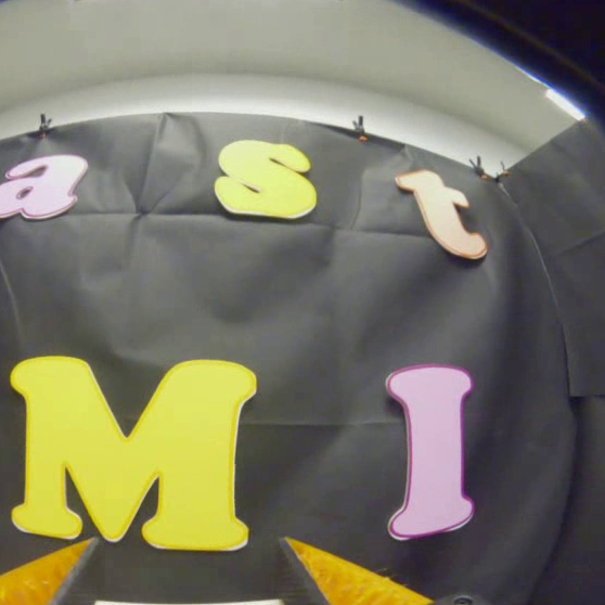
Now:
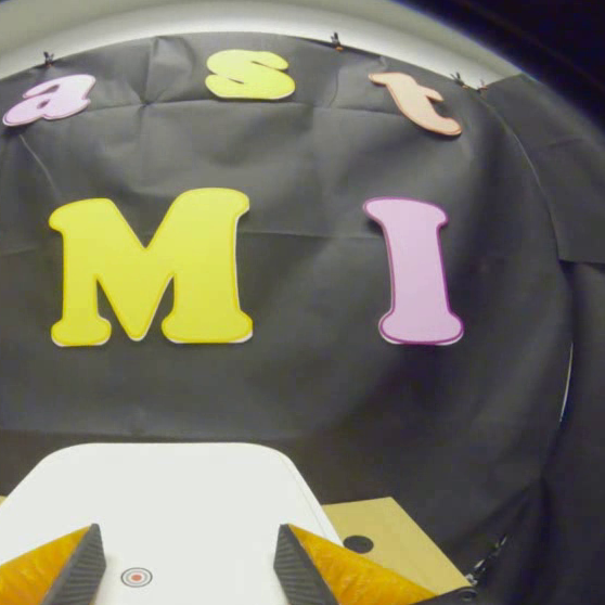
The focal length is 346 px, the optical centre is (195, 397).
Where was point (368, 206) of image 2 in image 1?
[390, 381]
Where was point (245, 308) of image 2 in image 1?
[241, 515]
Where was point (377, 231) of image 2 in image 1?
[398, 413]
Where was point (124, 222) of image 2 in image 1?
[100, 397]
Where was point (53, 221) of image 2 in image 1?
[15, 379]
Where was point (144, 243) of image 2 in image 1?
[125, 429]
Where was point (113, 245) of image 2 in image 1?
[86, 424]
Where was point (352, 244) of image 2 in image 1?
[370, 432]
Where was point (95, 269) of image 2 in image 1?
[64, 455]
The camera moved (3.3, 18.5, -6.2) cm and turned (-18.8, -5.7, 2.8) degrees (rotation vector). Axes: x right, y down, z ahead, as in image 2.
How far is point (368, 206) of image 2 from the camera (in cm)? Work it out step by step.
In image 1: (390, 381)
Lens distortion: too large to triangulate
Depth by eye: about 44.8 cm
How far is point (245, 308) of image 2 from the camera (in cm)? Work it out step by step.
In image 1: (241, 515)
Lens distortion: too large to triangulate
Depth by eye: about 53.1 cm
